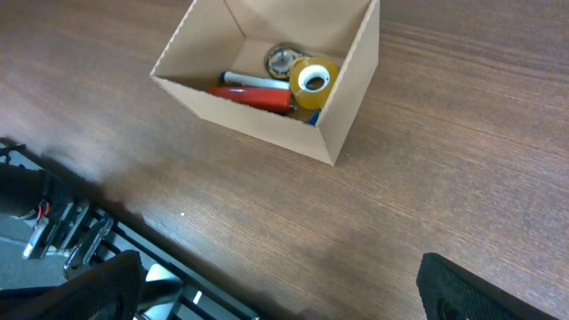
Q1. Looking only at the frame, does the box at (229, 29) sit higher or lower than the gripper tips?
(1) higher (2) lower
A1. (1)

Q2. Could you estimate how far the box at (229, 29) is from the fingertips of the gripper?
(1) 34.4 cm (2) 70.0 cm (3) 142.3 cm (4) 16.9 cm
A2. (1)

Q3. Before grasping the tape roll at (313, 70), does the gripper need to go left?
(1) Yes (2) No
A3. (2)

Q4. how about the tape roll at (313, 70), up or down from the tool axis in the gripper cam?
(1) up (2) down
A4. (1)

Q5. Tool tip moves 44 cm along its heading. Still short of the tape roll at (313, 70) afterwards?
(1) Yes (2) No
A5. (2)

